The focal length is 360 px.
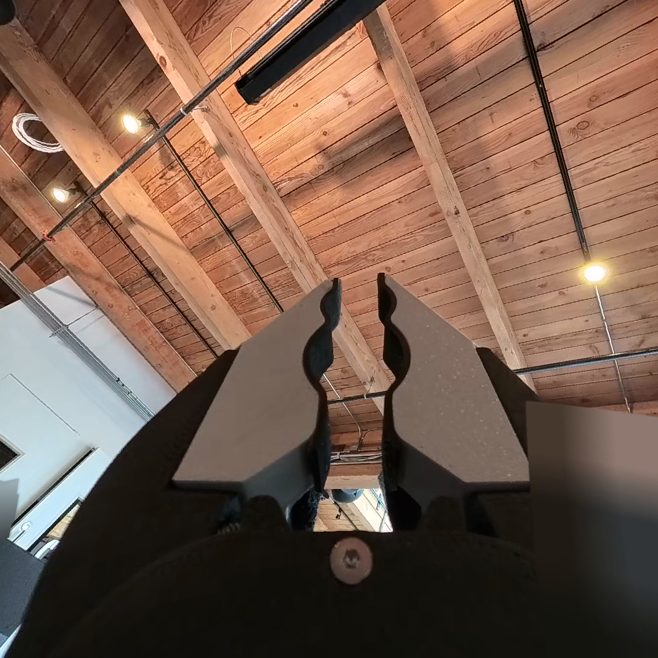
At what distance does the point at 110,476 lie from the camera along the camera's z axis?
0.234ft

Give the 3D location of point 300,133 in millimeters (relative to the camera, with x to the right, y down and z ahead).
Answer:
(-179, -1360, 2420)

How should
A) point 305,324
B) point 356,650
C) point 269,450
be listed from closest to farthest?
point 356,650
point 269,450
point 305,324

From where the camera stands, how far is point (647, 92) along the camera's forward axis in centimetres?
158.2

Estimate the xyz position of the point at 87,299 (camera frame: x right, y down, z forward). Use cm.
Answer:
(-285.4, -38.6, 460.0)

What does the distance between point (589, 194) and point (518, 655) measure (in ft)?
8.46

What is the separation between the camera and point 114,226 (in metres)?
3.71

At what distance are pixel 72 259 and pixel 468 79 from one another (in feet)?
13.31

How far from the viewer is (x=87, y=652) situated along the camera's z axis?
0.05m

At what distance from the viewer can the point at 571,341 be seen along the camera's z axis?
2.51 metres

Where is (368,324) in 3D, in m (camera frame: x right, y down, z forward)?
(0.377, -0.062, 3.183)

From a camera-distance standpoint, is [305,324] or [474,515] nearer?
[474,515]

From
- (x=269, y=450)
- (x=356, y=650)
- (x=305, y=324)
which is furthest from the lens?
(x=305, y=324)

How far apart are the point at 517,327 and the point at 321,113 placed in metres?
2.08

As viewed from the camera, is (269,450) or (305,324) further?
(305,324)

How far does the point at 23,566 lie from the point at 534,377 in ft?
10.30

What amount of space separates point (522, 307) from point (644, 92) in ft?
4.59

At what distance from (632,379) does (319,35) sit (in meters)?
3.03

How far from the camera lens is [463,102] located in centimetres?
192.6

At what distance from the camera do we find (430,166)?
76.61 inches

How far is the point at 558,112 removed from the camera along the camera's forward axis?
1769 millimetres

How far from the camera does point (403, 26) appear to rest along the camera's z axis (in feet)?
6.04
